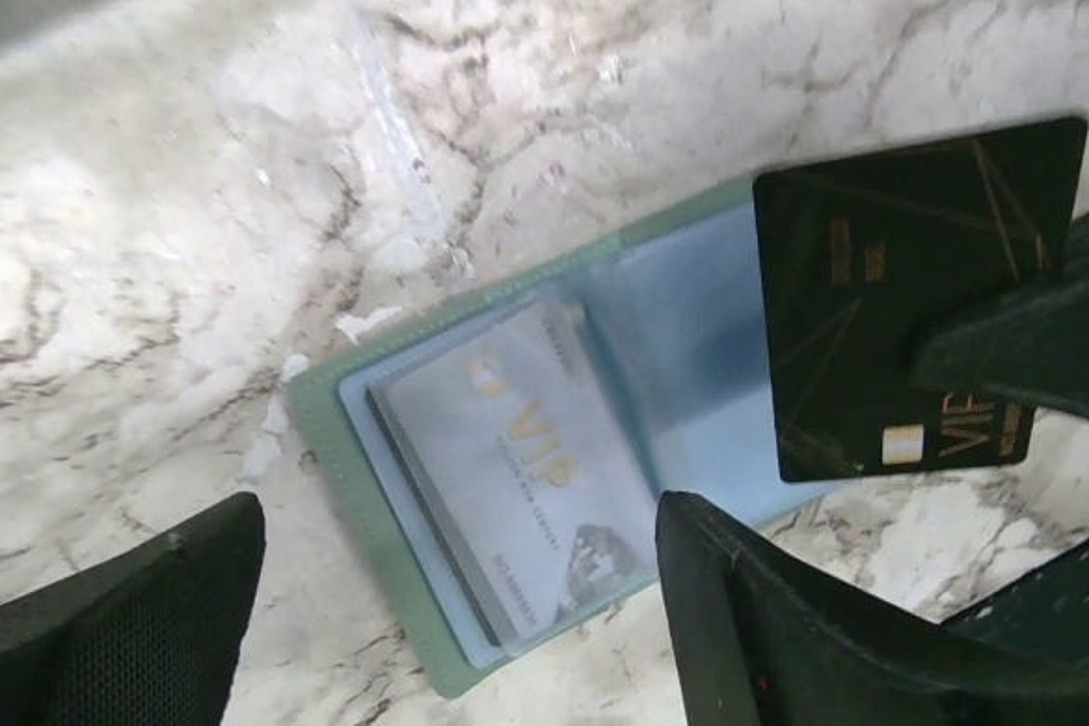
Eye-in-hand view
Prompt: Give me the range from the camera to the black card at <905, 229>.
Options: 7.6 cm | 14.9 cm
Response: 14.9 cm

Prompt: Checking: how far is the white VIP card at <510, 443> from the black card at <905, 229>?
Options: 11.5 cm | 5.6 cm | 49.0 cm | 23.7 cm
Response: 11.5 cm

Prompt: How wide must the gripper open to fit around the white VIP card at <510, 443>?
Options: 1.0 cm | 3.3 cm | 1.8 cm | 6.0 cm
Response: 6.0 cm

